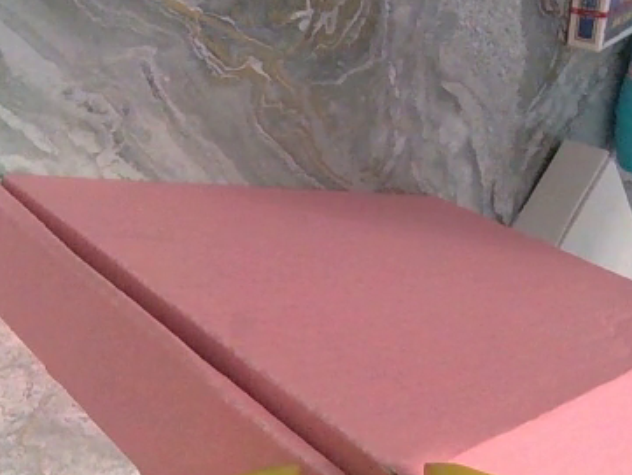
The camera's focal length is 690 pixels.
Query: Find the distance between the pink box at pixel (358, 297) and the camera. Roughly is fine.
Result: ~0.16m
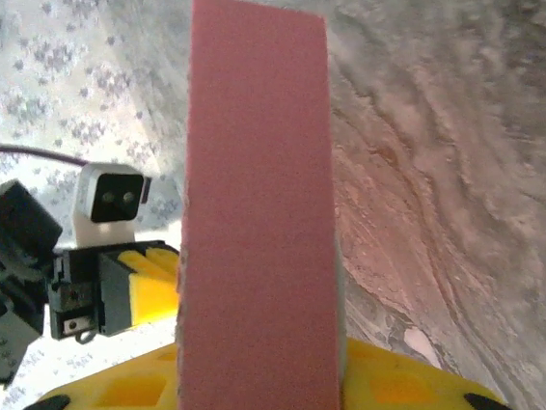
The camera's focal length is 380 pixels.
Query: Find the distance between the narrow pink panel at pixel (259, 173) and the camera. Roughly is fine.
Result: ~0.06m
